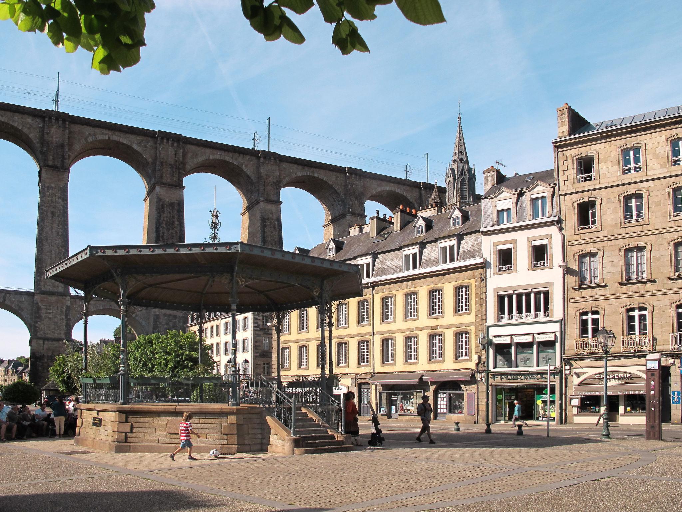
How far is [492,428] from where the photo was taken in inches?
1143

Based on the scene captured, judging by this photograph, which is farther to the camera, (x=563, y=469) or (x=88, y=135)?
(x=88, y=135)

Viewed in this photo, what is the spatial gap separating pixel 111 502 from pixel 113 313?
175ft

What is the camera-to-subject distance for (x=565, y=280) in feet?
106

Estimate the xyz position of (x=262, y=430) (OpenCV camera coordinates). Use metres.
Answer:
(-1.70, 3.78, 15.50)

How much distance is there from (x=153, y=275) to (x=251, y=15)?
1362 centimetres

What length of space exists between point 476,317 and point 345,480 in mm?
25490

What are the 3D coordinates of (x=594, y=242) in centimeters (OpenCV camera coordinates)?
(1132, -59, 3194)

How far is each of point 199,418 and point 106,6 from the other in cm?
1243

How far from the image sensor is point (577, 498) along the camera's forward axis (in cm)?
881

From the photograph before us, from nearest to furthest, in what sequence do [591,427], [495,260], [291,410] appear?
[291,410]
[591,427]
[495,260]

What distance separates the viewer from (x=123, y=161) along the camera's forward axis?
55.6 meters

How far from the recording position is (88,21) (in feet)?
13.2

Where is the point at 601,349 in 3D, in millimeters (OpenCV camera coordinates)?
(11188, 4030, 30766)

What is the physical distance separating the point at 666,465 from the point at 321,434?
22.4ft

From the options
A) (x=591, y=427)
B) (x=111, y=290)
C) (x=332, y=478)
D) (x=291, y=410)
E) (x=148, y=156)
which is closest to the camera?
(x=332, y=478)

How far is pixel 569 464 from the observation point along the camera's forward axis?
41.3 ft

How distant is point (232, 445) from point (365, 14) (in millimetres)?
12623

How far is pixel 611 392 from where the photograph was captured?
30203 mm

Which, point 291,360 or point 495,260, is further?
point 291,360

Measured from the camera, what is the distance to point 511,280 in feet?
112

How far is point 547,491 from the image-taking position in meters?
9.40
